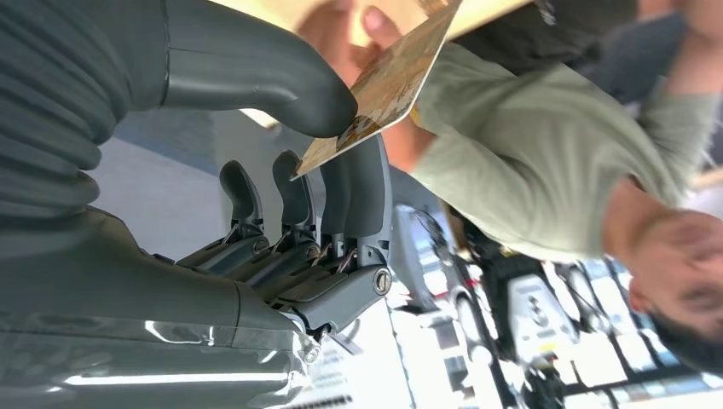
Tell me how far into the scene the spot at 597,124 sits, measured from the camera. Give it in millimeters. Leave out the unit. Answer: 596
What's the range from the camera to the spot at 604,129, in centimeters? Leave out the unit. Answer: 59.4
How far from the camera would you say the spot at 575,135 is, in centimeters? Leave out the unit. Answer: 59.8
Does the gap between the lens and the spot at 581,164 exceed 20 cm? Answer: yes
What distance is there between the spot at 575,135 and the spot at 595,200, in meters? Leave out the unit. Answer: 0.108
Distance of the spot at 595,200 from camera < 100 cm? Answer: yes
